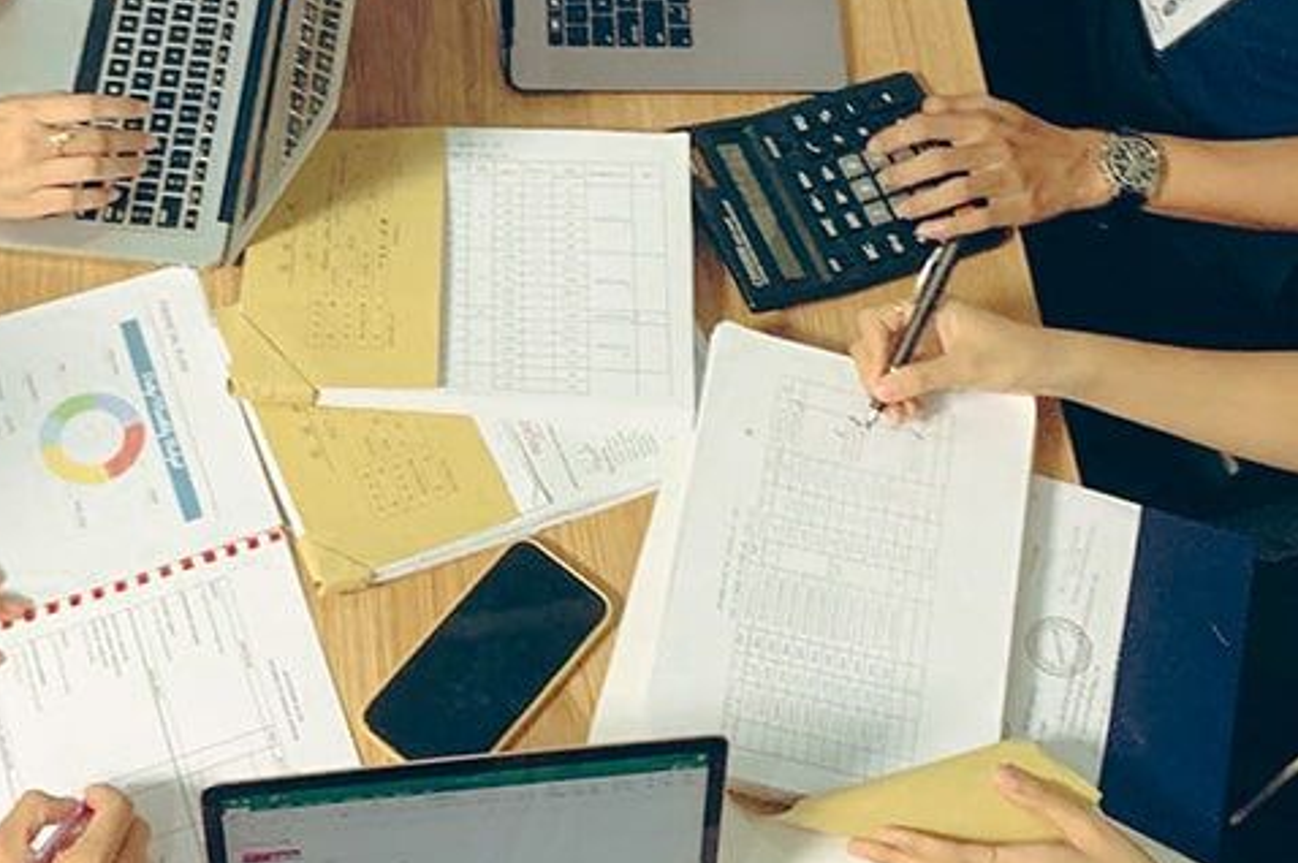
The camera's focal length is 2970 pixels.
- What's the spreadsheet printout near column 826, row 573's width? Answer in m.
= 0.215
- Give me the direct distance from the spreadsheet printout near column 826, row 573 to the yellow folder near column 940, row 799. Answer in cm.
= 14.5
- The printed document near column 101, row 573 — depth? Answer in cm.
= 164.2
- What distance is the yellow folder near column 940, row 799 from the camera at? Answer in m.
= 1.578
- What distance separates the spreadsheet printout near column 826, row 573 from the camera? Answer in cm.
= 165.6
